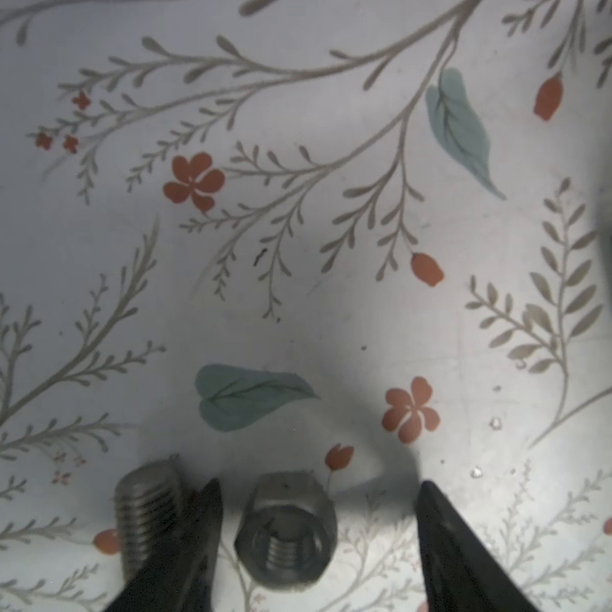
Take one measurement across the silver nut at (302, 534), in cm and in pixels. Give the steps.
Real size ~ 2.5 cm
Endpoints: (241, 517), (336, 544)
Apparent size = sqrt((336 - 241)**2 + (544 - 517)**2) = 99 px
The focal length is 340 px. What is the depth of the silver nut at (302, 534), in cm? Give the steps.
Distance = focal length * real size / apparent size = 340 * 2.5 / 99 = 8.6 cm
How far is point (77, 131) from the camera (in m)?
0.087
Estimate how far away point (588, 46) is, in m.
0.086
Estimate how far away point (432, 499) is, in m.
0.085
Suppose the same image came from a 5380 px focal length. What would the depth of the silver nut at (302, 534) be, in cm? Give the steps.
Distance = focal length * real size / apparent size = 5380 * 2.5 / 99 = 135.9 cm
